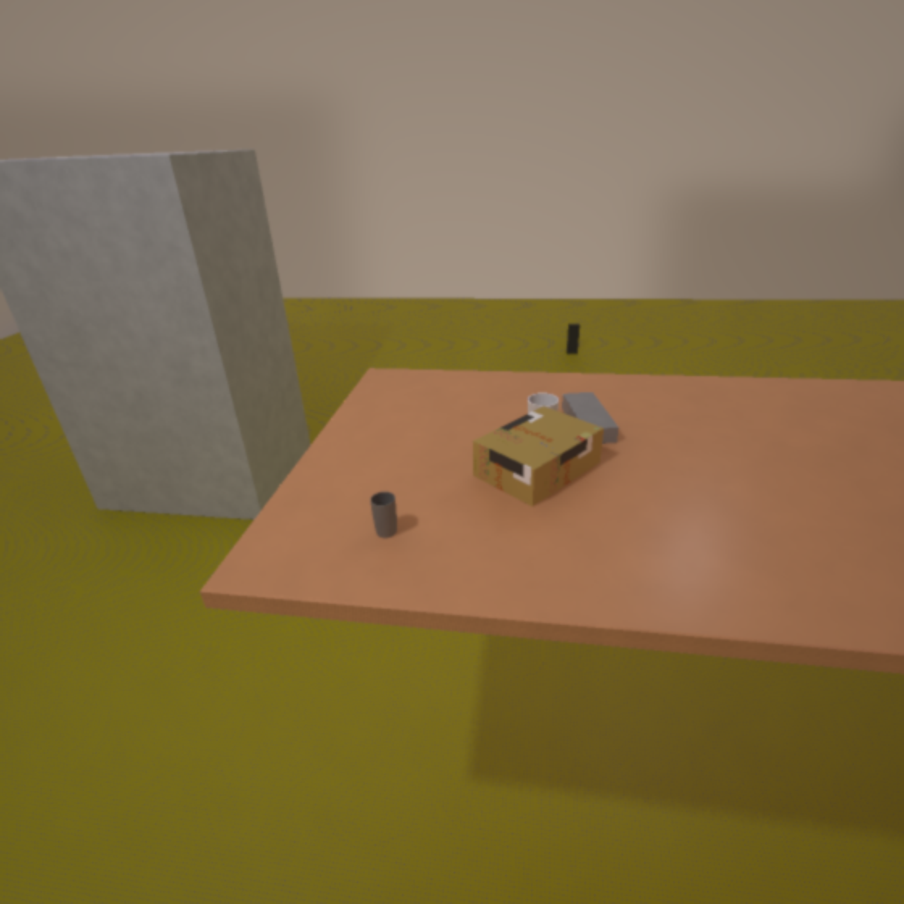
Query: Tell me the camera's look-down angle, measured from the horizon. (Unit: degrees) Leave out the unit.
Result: 30
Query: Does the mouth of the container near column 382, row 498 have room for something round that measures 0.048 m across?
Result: No
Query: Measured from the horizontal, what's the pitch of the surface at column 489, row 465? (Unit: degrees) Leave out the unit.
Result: 90
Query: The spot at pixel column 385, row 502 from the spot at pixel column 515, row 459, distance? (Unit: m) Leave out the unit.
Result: 0.190
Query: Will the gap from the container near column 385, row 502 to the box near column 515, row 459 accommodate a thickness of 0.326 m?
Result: No
